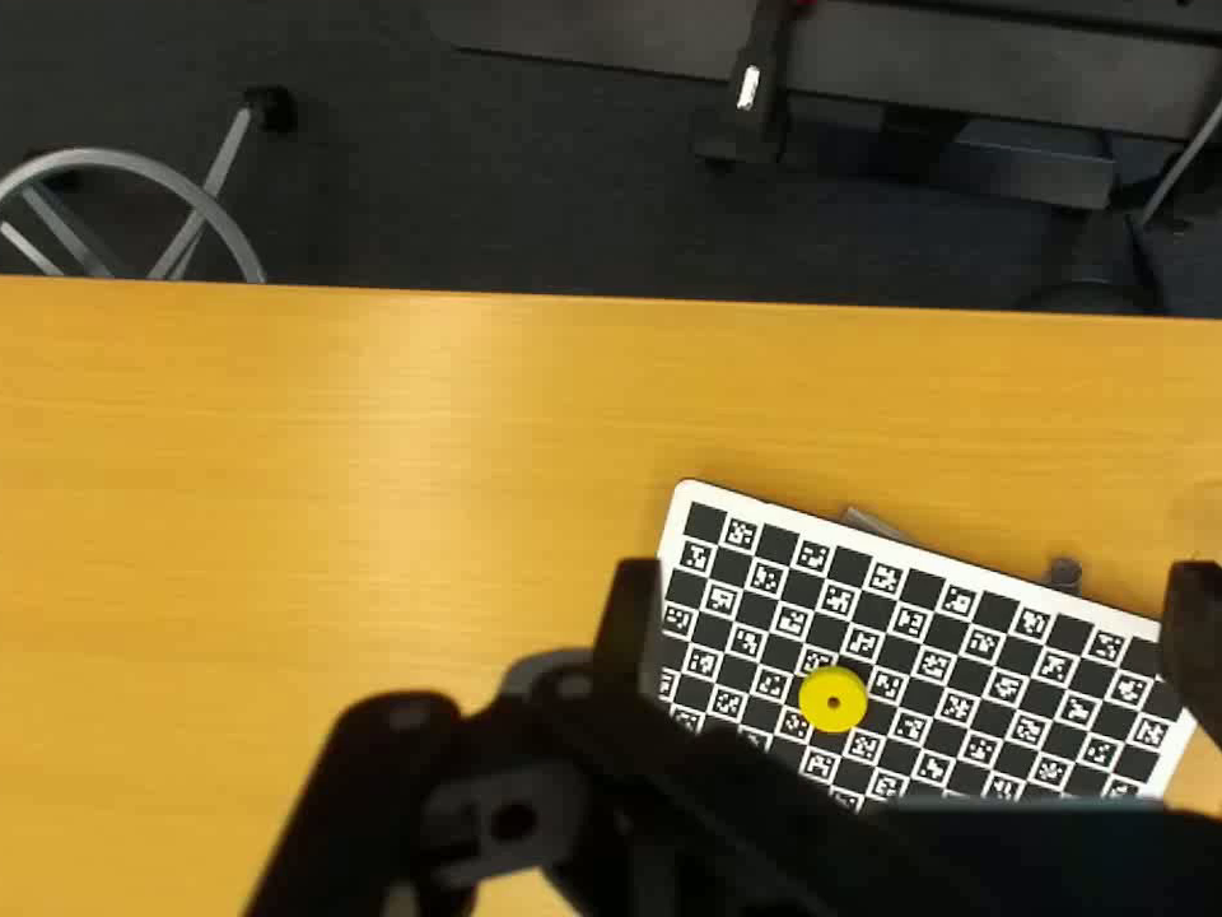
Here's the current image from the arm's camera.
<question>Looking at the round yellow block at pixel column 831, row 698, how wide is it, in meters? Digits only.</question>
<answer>0.038</answer>
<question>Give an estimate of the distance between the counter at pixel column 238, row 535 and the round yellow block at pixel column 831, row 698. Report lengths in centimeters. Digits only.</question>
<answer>36.0</answer>
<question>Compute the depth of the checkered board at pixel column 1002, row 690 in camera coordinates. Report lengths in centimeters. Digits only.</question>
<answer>50.4</answer>
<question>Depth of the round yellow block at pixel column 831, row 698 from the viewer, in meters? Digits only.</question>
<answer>0.511</answer>
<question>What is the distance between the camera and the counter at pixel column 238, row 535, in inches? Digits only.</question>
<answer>21.8</answer>
